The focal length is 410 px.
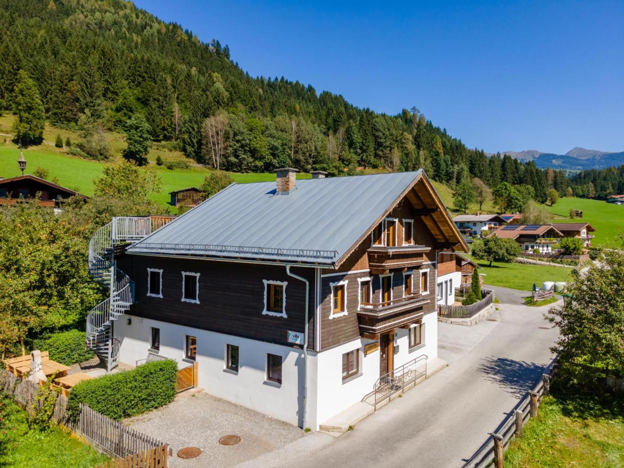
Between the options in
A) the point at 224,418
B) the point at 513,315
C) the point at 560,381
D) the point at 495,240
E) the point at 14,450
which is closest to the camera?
the point at 14,450

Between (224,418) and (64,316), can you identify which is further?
(64,316)

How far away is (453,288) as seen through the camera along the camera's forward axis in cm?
4172

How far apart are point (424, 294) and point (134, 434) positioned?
53.5 ft

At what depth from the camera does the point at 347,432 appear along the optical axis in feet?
51.5

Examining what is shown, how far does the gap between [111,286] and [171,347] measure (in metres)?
4.66

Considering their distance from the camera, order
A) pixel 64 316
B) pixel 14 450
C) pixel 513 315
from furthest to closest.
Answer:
1. pixel 513 315
2. pixel 64 316
3. pixel 14 450

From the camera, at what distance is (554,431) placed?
15.2 meters

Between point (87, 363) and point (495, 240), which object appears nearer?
point (87, 363)

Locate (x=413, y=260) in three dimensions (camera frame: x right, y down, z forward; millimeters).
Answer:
(5012, 1297, 20016)

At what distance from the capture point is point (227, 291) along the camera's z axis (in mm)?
18672

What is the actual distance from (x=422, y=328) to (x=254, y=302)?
1082 centimetres

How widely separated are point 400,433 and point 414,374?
20.5 ft

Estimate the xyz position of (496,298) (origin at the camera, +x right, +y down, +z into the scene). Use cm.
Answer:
(2082, 728, 4597)

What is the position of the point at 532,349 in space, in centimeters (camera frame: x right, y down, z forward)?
(1474, 770, 2717)

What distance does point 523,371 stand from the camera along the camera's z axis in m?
22.8

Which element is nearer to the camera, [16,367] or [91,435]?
[91,435]

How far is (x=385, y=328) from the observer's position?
59.2 feet

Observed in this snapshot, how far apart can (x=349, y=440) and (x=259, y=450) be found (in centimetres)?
333

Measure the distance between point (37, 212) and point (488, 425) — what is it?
35093 millimetres

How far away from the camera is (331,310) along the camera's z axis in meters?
16.5

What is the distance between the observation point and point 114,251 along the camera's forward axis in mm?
22047

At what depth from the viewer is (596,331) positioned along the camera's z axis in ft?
54.9
